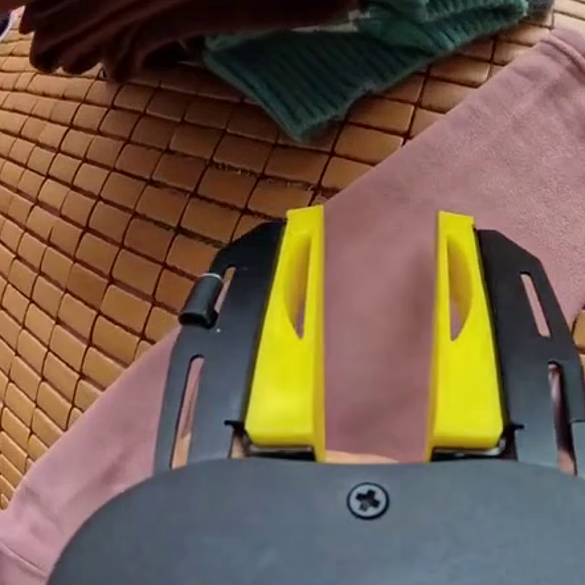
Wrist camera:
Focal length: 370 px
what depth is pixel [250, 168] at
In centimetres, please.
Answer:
The camera is 20.7cm from pixel [250, 168].
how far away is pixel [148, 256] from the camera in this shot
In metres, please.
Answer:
Looks like 0.220m.
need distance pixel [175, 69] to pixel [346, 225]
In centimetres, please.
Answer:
Roughly 18.0cm.
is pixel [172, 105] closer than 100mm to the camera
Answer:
No
